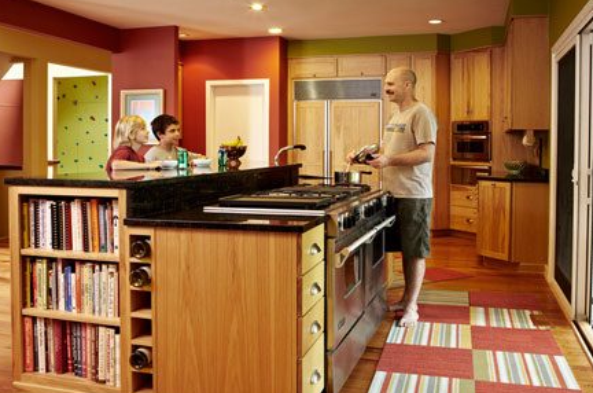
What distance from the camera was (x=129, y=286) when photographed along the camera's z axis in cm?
258

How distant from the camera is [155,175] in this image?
10.2 feet

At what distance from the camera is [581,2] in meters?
4.24

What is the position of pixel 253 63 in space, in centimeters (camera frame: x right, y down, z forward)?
(-57, -174, 877)

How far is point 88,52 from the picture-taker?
9.33 metres

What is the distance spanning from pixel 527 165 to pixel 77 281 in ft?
16.1

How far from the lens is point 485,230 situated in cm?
636

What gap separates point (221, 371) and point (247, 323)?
8.5 inches

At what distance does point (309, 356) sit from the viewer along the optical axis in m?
2.53

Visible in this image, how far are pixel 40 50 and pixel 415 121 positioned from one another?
6.22 meters

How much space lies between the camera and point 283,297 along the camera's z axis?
242cm

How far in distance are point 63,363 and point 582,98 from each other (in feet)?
11.1

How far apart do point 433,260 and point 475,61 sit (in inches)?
116

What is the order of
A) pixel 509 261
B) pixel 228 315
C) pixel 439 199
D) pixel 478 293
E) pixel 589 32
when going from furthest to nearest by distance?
pixel 439 199 → pixel 509 261 → pixel 478 293 → pixel 589 32 → pixel 228 315

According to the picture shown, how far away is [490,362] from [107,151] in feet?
28.0

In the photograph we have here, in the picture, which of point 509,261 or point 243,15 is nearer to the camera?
point 509,261

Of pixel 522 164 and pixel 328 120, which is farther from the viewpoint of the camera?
pixel 328 120

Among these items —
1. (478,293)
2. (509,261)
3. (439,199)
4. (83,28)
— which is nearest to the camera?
(478,293)

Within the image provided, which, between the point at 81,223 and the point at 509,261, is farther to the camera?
the point at 509,261

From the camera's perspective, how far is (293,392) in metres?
2.43

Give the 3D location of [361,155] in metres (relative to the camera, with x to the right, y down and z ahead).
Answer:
(0.38, -0.24, 3.92)

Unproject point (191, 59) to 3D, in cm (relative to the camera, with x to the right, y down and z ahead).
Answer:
(-141, -184, 896)

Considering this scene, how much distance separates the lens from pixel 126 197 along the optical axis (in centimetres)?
257
